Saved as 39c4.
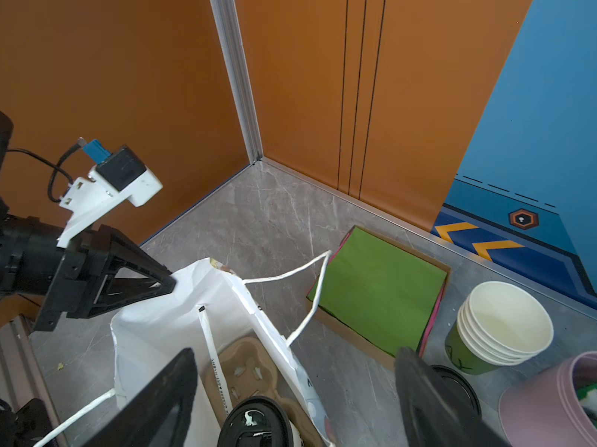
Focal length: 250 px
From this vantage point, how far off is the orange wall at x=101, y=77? 50.3 centimeters
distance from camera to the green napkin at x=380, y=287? 49.4 centimeters
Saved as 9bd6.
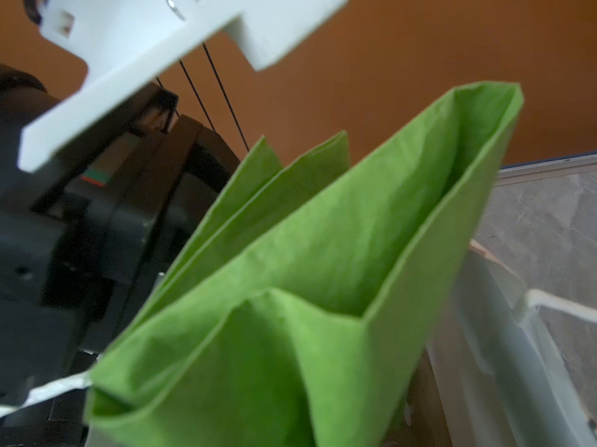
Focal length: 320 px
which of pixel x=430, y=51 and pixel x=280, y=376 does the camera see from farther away Pixel x=430, y=51
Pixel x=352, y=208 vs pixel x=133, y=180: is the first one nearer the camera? Yes
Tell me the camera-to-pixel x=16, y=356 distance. 8.5 centimeters
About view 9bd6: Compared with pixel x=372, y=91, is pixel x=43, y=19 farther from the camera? No
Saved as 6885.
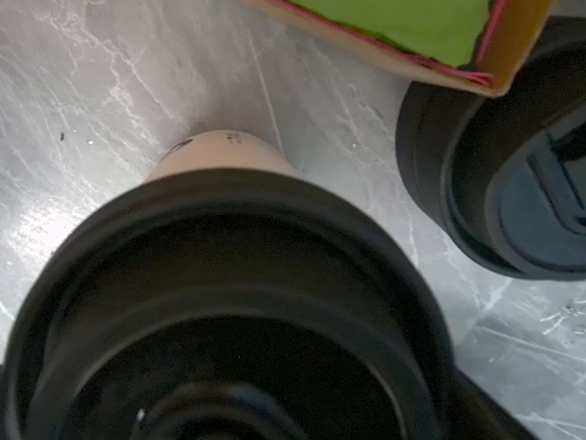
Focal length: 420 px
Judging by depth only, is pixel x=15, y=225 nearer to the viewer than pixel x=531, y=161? No
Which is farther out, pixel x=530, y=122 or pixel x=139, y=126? Pixel x=139, y=126
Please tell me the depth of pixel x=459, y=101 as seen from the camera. 15.2 centimeters
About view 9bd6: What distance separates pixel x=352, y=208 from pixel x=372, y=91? 39.7 centimeters
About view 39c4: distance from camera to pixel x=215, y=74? 68.9 centimeters
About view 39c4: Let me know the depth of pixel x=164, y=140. 65.6 centimeters
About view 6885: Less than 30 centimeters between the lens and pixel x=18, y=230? Yes
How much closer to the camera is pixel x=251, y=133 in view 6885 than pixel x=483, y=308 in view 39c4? 16.3 centimeters
